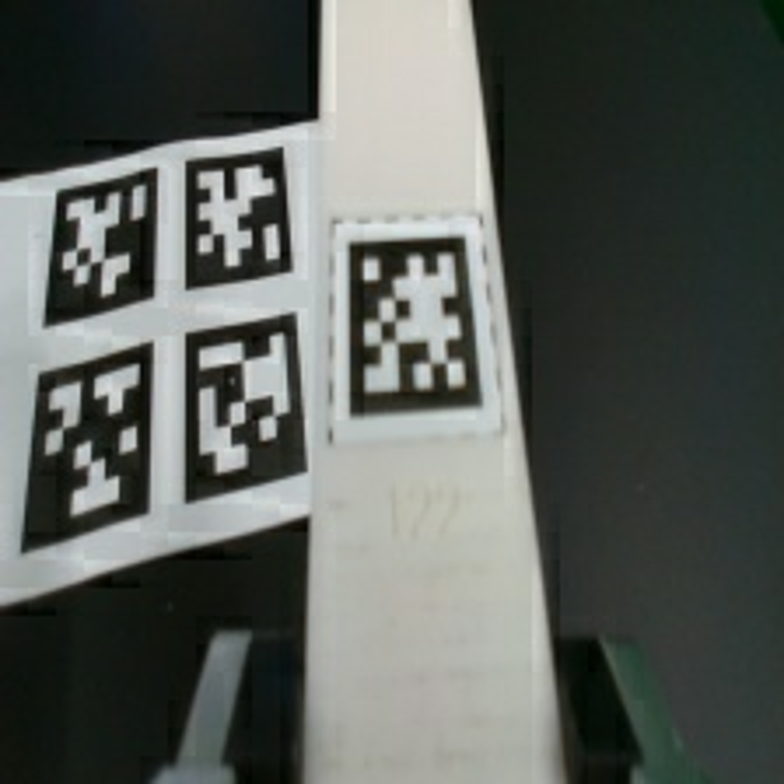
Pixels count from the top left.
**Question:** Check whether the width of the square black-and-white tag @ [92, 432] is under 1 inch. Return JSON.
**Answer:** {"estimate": false}

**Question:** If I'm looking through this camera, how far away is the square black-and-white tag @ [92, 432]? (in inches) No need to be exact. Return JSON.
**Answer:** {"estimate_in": 9}

